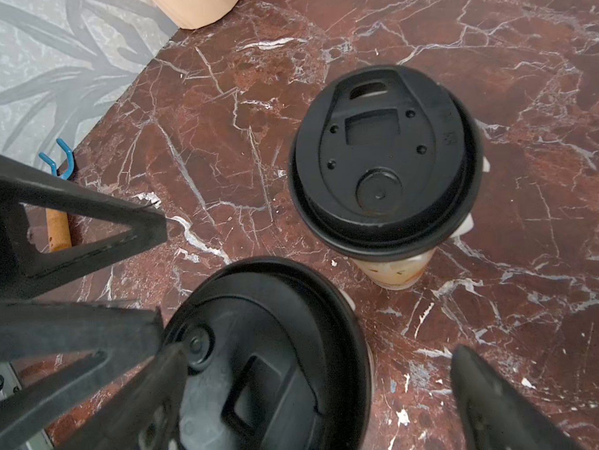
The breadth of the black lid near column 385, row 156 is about 3.2 inches.
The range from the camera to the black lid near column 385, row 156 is 5.0 inches.
